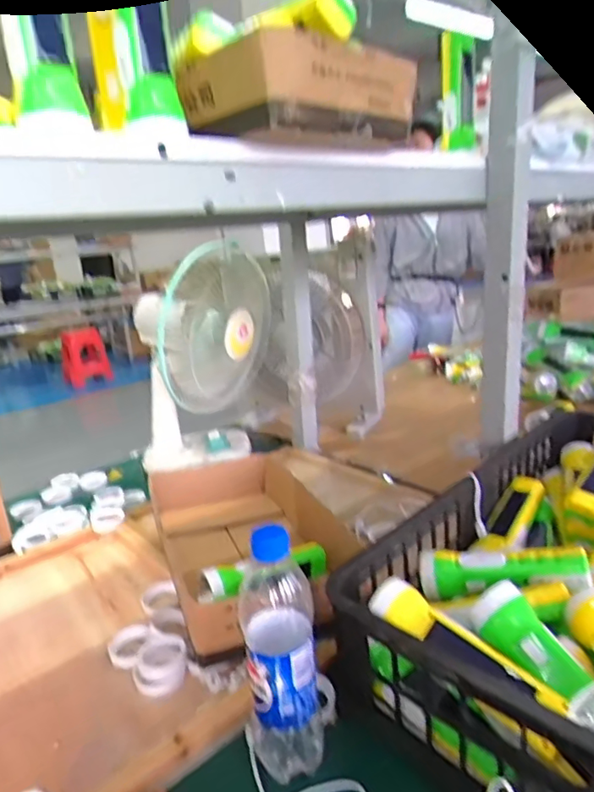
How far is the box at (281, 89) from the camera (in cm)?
51.4
